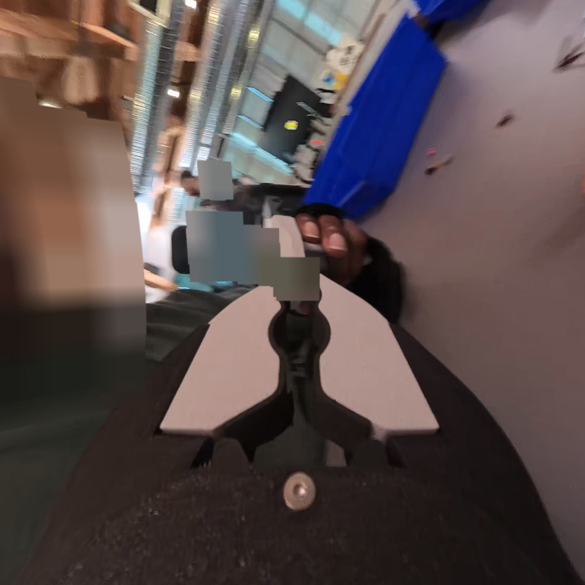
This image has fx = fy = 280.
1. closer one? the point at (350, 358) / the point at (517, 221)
The point at (350, 358)
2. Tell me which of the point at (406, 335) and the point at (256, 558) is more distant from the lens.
The point at (406, 335)
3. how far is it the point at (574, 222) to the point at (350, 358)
171 mm
